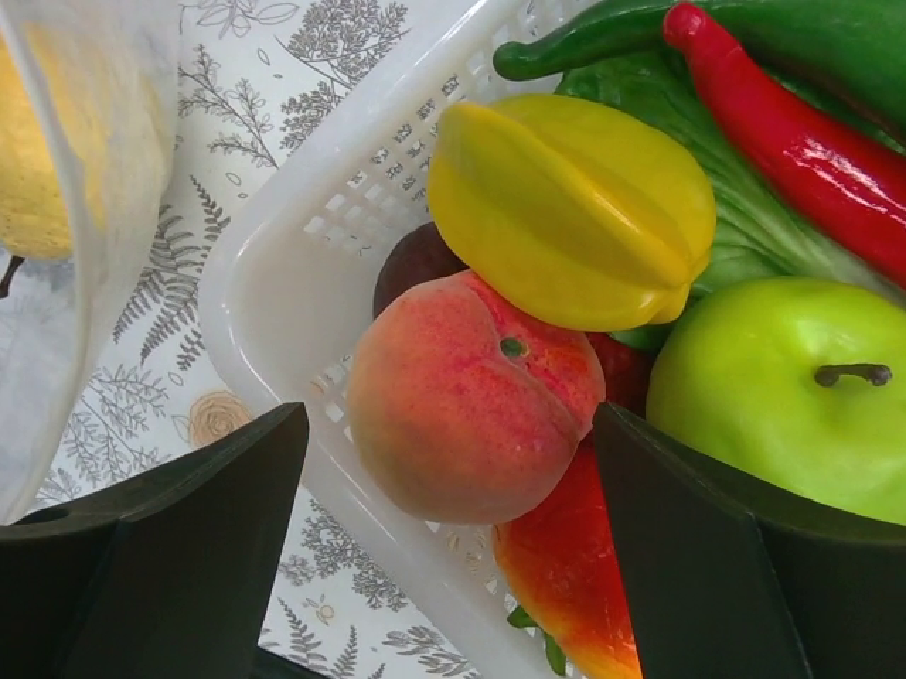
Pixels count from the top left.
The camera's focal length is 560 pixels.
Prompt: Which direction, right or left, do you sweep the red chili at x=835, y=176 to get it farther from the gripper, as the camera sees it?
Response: Right.

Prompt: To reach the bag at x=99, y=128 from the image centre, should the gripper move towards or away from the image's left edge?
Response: Towards.

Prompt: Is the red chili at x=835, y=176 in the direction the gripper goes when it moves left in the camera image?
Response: No.

